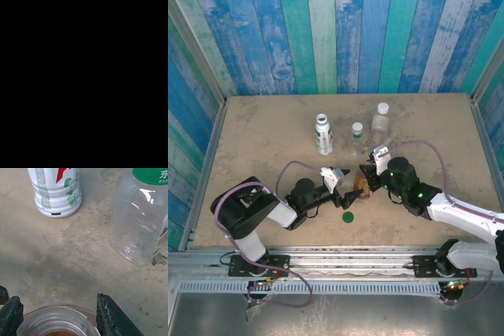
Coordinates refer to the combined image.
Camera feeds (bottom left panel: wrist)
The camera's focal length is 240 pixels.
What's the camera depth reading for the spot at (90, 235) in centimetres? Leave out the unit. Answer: 31.8
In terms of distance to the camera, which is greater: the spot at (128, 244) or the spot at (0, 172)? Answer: spot at (0, 172)
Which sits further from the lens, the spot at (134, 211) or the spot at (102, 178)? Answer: spot at (102, 178)
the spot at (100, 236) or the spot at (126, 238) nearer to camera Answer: spot at (126, 238)
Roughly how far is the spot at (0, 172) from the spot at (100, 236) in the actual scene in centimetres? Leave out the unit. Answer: 22.1
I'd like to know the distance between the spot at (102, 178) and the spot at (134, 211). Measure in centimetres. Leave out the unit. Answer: 17.1
